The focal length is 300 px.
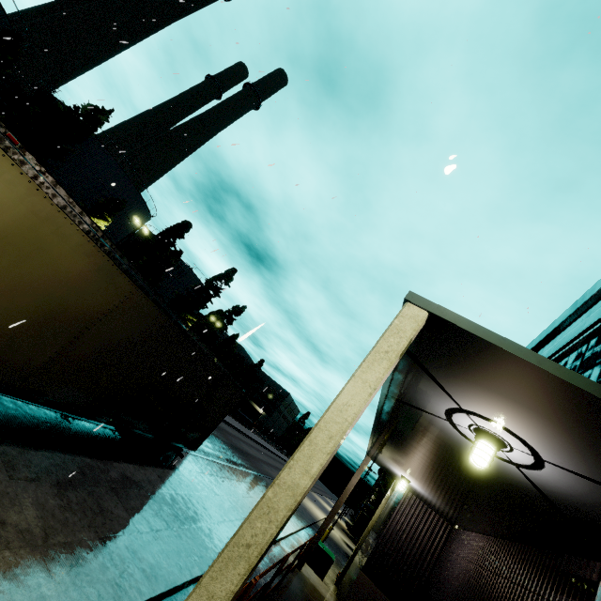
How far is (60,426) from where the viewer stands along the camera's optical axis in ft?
23.8

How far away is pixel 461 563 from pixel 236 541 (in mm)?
10855

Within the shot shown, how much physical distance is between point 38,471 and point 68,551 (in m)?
1.68

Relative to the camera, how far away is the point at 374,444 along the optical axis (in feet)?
33.6

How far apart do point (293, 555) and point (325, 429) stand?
15730 millimetres

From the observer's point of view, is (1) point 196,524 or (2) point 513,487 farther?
(1) point 196,524

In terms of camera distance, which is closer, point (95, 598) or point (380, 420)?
point (95, 598)

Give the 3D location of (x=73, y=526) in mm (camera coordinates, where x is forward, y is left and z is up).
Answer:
(4996, 3770, -3755)

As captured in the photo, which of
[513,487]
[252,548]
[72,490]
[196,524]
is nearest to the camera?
[252,548]

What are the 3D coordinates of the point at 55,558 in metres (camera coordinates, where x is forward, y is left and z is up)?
(4.26, 3.47, -3.66)

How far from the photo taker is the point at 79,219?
178 inches

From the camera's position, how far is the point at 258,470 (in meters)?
28.7

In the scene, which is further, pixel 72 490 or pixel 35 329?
pixel 72 490

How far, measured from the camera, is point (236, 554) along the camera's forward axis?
2219 mm

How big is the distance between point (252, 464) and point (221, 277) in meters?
32.9

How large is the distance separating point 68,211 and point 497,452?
7.14 metres

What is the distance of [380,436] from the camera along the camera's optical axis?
28.3ft

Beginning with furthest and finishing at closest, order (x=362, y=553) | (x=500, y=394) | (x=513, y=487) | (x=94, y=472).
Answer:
(x=362, y=553), (x=94, y=472), (x=513, y=487), (x=500, y=394)

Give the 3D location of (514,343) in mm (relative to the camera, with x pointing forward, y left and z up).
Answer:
(2752, -1956, -391)

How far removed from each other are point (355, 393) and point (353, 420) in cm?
23

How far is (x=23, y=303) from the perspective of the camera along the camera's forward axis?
4.52 metres

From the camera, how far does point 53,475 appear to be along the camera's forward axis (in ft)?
18.5

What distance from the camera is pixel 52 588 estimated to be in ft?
12.7
